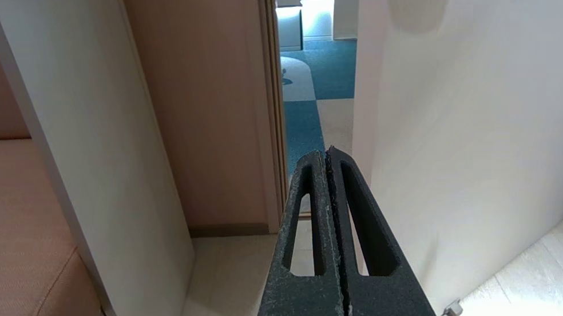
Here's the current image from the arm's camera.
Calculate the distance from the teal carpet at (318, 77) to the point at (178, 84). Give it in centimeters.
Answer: 149.5 cm
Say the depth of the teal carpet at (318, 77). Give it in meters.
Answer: 2.311 m
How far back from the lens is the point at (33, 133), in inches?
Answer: 20.2 in
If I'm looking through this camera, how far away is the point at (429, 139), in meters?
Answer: 0.522 m
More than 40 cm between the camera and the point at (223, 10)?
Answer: yes
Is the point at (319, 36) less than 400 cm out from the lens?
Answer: yes
